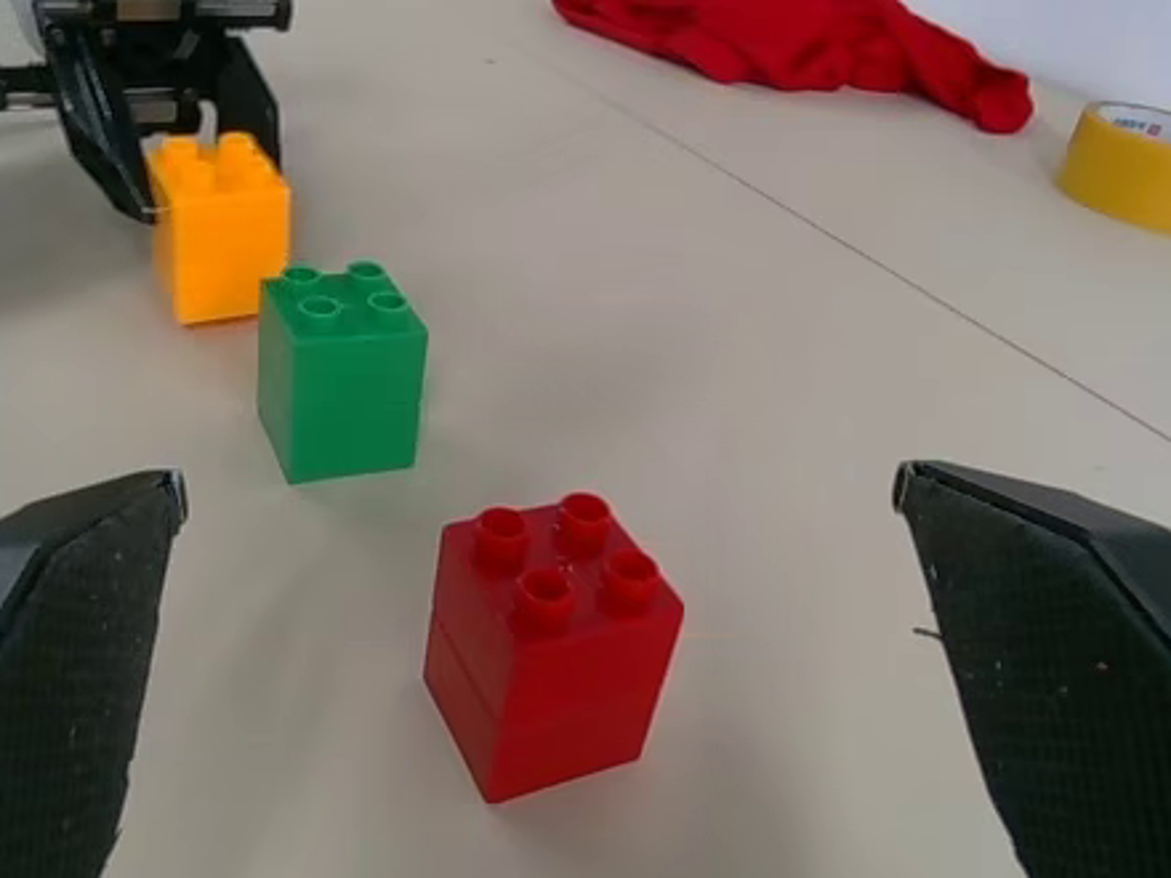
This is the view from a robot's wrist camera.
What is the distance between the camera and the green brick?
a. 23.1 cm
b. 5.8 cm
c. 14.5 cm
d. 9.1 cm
a. 23.1 cm
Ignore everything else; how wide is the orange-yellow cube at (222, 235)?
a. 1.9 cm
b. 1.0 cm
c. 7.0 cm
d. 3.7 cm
d. 3.7 cm
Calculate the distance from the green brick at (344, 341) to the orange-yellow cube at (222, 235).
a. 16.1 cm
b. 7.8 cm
b. 7.8 cm
